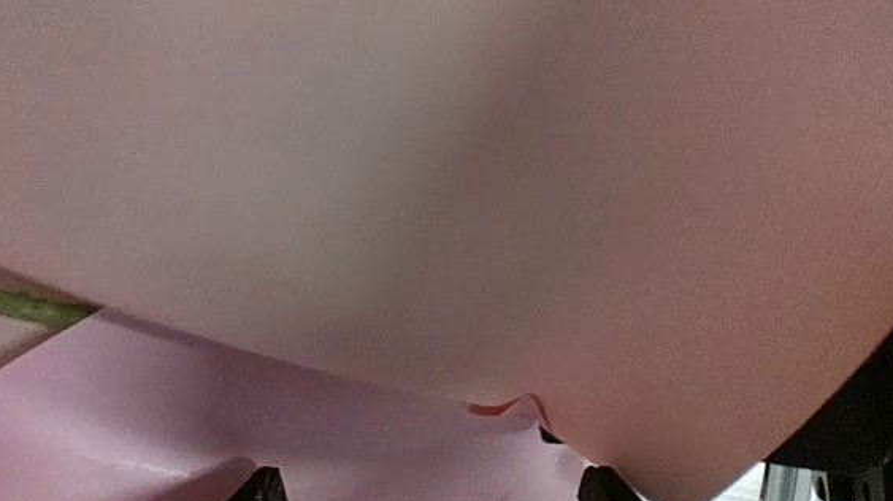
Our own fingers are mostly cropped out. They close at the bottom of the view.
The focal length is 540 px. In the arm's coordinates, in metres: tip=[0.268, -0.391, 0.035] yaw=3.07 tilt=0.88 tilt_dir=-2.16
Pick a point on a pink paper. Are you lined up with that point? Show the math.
Pink paper: pixel (102, 446)
Where the gripper would land if it went straight down: (382, 477)
Error right in the image ≈ -0.061 m
Error up in the image ≈ 0.006 m
Image right, in the arm's axes = (cos(yaw), sin(yaw)) = (cos(3.07), sin(3.07)) = (-0.997, 0.072)
Image up, in the arm's axes = (-sin(yaw), cos(yaw)) = (-0.072, -0.997)
Move = error right · image right + error up · image up = -0.061 · (-0.997, 0.072) + 0.006 · (-0.072, -0.997) = (0.060, -0.010) m
New position = tip + move = (0.268, -0.391) + (0.060, -0.010) = (0.328, -0.401) m
Length of the move = √(0.060² + (-0.010)²) = 0.061 m
Lined up (within 0.02 m)? 0.061 ≥ 0.02, so no
